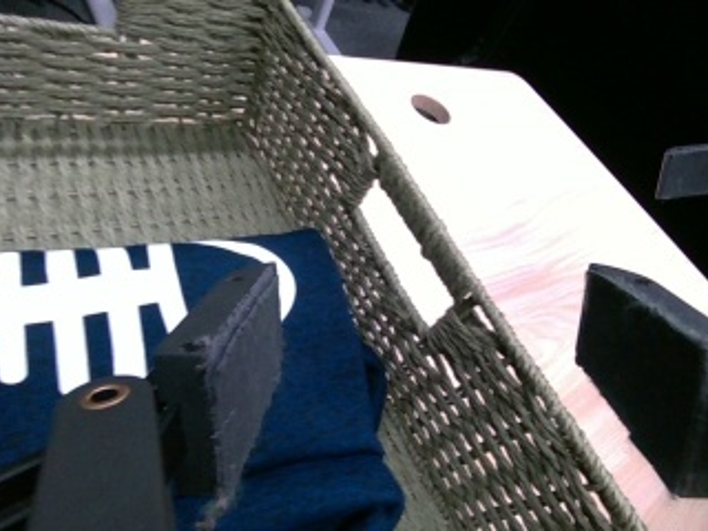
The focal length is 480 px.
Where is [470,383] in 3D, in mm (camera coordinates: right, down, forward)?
(54, 54, 217)

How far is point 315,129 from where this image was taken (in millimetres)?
287

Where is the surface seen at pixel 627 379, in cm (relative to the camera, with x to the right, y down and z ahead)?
(4.9, 2.1, 8.3)

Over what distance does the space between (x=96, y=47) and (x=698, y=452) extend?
1.113ft

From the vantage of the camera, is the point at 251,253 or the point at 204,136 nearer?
the point at 251,253

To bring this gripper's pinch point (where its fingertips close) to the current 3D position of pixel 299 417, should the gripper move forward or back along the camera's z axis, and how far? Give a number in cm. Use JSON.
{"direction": "forward", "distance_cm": 9.6}

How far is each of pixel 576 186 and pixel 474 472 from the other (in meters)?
0.434

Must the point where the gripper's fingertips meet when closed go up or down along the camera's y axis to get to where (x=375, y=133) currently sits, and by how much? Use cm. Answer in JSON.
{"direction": "up", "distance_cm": 7.2}

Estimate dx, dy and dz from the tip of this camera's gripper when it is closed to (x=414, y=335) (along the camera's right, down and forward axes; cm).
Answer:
(1.3, 2.9, 13.4)

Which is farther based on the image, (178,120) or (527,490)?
(178,120)

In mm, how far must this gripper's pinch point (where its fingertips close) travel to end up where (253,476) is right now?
124

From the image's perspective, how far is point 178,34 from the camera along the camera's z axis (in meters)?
0.301

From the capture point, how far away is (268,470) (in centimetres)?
19.4

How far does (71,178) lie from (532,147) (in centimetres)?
48.1

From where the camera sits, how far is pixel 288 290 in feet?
0.813

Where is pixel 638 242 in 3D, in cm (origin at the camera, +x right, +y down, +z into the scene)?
(33.3, -2.7, 53.7)

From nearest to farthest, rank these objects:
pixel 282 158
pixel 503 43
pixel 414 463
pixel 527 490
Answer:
pixel 527 490 → pixel 414 463 → pixel 282 158 → pixel 503 43

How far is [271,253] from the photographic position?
0.836 ft

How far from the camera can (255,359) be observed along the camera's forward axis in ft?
0.280

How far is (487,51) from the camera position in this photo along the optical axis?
5.364 feet

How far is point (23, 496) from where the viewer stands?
0.062 metres

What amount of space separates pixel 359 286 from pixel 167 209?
0.132 metres

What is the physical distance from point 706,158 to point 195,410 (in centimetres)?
25.7

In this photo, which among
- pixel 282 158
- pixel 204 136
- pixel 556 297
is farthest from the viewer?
pixel 556 297

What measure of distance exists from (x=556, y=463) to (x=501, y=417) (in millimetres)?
29

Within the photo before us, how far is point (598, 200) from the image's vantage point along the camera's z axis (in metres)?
0.559

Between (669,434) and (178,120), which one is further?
(178,120)
